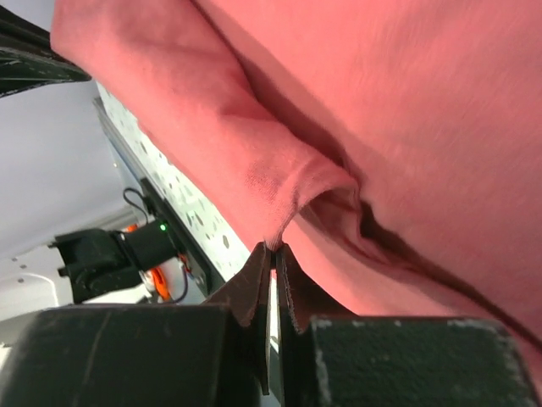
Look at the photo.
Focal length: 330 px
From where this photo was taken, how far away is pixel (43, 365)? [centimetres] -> 3.0 centimetres
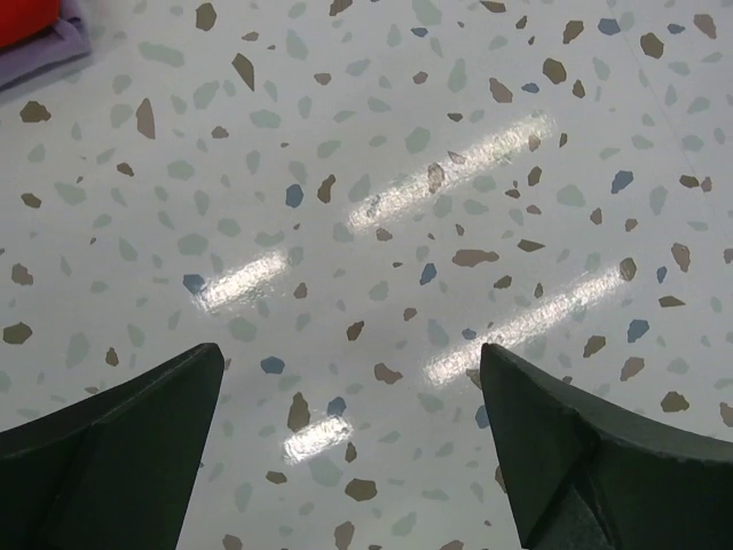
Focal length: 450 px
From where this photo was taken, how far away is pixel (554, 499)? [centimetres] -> 9.0 centimetres
